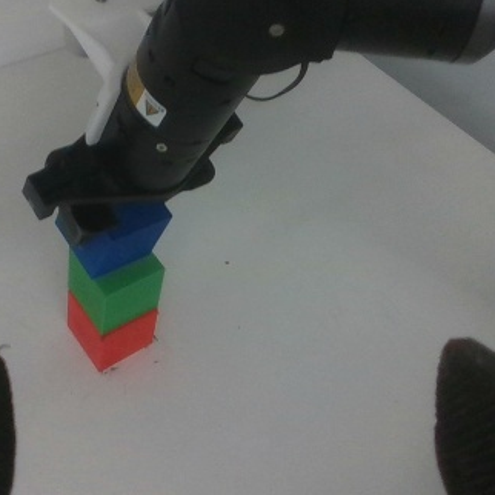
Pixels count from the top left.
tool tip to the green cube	365 mm
